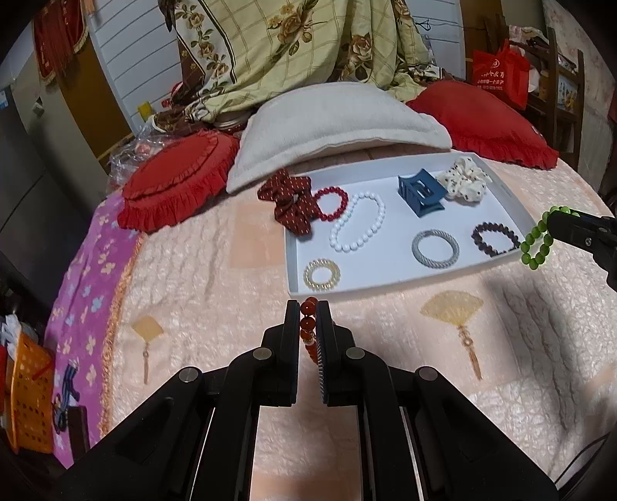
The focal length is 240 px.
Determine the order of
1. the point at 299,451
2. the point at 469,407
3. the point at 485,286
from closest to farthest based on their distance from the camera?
the point at 469,407, the point at 299,451, the point at 485,286

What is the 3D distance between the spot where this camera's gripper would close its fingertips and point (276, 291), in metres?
0.149

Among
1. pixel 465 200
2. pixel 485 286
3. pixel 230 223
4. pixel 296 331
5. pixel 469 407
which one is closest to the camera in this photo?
pixel 469 407

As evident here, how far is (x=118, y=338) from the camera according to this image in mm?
276

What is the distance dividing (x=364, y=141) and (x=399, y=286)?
25.7cm

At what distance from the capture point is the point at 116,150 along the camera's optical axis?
0.632 m

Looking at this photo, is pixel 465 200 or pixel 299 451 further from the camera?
pixel 465 200

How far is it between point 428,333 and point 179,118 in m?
0.974

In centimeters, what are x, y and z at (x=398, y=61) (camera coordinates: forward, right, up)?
(70.2, 39.3, 80.2)

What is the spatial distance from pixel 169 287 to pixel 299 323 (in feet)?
0.967

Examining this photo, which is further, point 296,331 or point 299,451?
point 299,451

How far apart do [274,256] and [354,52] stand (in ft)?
2.766

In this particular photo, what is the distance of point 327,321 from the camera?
101 millimetres

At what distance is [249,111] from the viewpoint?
70.3cm

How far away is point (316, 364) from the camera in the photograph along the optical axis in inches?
8.34

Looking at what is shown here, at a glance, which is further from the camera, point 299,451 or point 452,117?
point 452,117

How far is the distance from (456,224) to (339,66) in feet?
2.630

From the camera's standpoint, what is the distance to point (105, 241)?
46.9 centimetres

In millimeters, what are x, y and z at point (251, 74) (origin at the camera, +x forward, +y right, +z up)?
(686, -199, 663)

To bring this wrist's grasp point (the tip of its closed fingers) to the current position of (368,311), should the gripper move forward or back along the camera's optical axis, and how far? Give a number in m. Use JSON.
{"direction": "forward", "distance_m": 0.105}

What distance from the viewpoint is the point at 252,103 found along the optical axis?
665 mm

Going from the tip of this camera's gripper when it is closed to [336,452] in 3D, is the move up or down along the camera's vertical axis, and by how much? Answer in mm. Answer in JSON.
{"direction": "down", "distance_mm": 140}

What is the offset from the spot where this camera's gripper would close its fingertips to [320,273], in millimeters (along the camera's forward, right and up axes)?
(144, 18, 11)

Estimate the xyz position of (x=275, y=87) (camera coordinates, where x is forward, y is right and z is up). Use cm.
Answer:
(67.1, -10.4, 56.6)

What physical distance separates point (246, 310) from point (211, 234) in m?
0.163

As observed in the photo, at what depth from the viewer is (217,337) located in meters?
0.251

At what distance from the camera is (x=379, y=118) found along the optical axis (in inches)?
13.81
